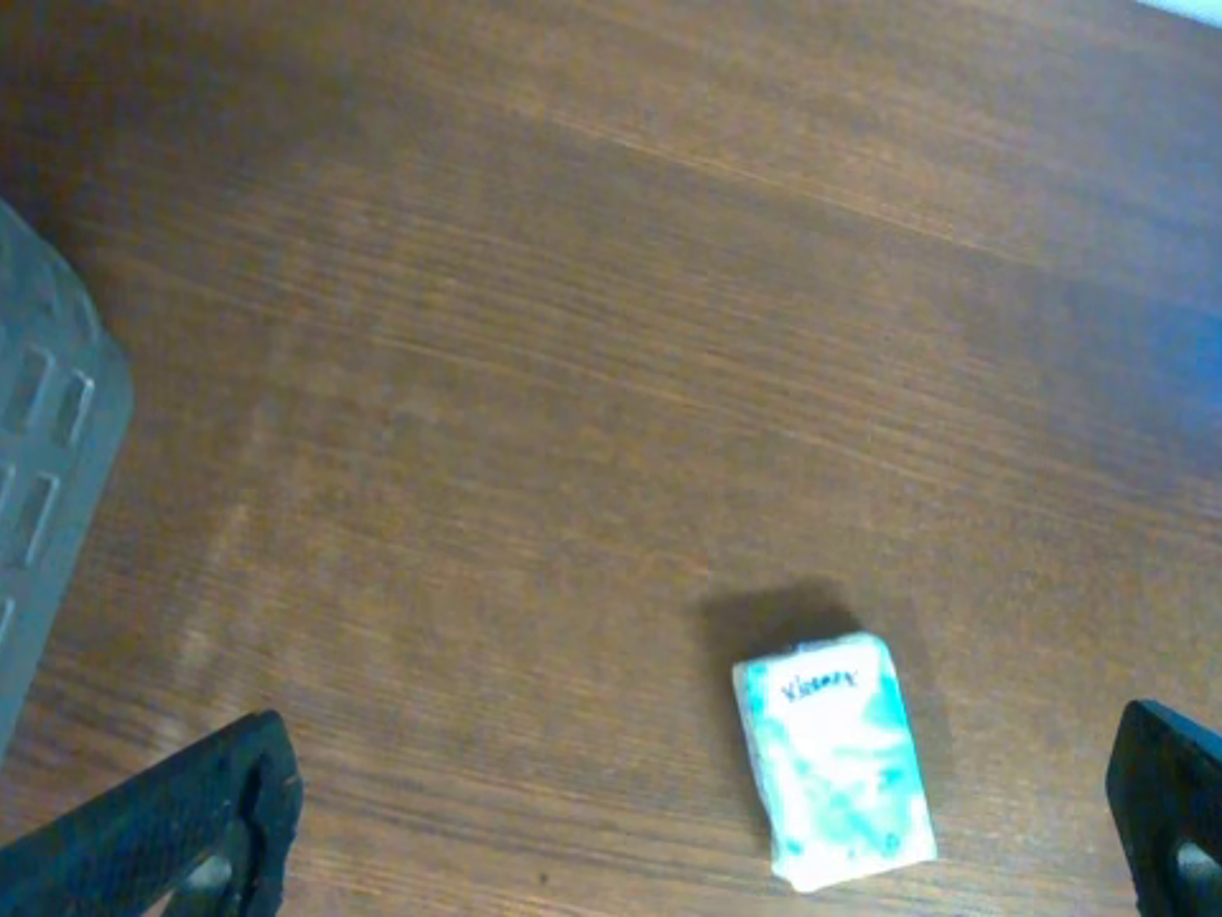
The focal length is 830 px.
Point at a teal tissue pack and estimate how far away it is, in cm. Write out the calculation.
Position in the image: (818, 696)
Edge pixels: (757, 778), (911, 745)
Size in the image = √((911 - 757)² + (778 - 745)²) = 157 px
Actual size ≈ 5.3 cm
Distance = focal length × actual size / size in the image = 830 × 5.3 / 157 = 28.0 cm
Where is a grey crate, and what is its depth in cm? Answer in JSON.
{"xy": [8, 365], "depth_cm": 21.3}
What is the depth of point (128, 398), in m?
0.292
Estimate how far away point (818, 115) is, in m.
0.357
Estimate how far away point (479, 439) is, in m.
0.310
